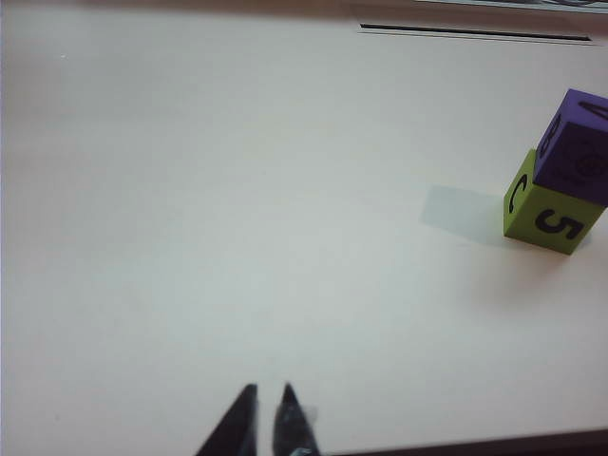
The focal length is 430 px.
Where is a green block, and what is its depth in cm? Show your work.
Position in the image: (545, 218)
Endpoints: (510, 185), (582, 238)
Span in the image = sqrt((582 - 510)^2 + (238 - 185)^2) = 89 px
Physical span ≈ 6.5 cm
Distance = focal length * physical span / span in the image = 430 * 6.5 / 89 = 31.4 cm
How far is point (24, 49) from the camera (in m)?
0.471
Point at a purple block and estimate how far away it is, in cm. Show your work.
Position in the image: (571, 166)
Endpoints: (570, 89), (570, 194)
Span in the image = 194 - 89 = 105 px
Physical span ≈ 7.1 cm
Distance = focal length * physical span / span in the image = 430 * 7.1 / 105 = 29.1 cm
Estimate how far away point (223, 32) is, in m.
0.557
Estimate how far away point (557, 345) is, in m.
0.266
